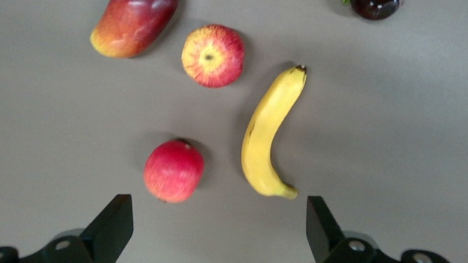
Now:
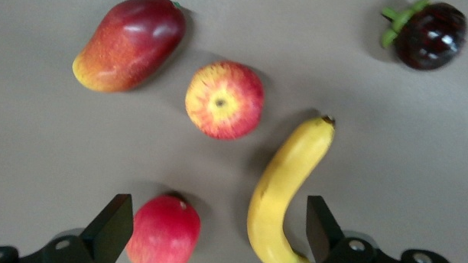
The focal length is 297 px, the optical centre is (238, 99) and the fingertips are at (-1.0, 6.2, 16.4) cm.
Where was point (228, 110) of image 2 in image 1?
[215, 63]
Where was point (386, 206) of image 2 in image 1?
[357, 141]
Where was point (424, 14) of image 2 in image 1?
out of view
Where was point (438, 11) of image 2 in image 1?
out of view
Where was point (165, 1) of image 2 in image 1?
out of view
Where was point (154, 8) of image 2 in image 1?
out of view
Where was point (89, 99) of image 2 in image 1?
[105, 64]
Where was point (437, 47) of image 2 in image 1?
out of view
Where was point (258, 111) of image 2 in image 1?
[239, 62]
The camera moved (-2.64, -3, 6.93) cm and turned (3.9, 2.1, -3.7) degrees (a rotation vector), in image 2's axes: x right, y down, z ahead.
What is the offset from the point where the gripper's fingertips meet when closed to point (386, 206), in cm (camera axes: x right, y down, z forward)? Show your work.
Match in image 1: (357, 141)
Lens distortion: small
Without the rotation = (357, 141) rotated by (-3.9, -2.1, 3.7) degrees = (342, 168)
Parallax in x = 342 - 386 = -44 px
Pixels from centre = 342 - 238 = 104 px
Depth = (focal length · move right - pixels from centre · move ahead) / parallax = (297 · (-2.64) - 104 · 6.93) / (-44) = (-784.08 - 720.72) / (-44) = -1504.8 / (-44) = 34.2 cm
Right of the camera ≈ 17.3 cm
Down from the camera ≈ 12.4 cm
From the fingertips = (right, down, depth) - fingertips = (17.3, 12.4, 34.2) - (-1.0, 6.2, 16.4) = (18.3, 6.2, 17.8) cm
Between the fingers? no
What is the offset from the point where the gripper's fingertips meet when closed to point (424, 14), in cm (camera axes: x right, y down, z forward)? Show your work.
Match in image 1: out of view, so can't triangulate
Estimated depth ≈ 25.8 cm
Right of the camera = (x - centre x) · depth / focal length = (424 - 238) · 25.8 / 297 = 16.2 cm
Down from the camera = (y - centre y) · depth / focal length = (14 - 99) · 25.8 / 297 = -7.4 cm
From the fingertips = (right, down, depth) - fingertips = (16.2, -7.4, 25.8) - (-1.0, 6.2, 16.4) = (17.2, -13.6, 9.4) cm
Between the fingers? no
